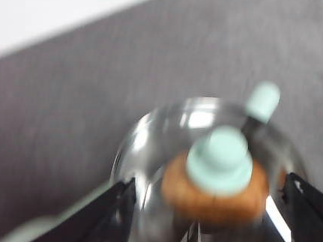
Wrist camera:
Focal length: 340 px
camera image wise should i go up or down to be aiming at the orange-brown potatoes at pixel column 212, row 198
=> down
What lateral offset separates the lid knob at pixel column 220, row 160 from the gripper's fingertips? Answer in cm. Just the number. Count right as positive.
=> 0.5
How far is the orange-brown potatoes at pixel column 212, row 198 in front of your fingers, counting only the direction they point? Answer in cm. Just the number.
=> 10.7
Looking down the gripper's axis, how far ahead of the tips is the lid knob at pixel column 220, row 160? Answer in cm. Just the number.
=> 9.8
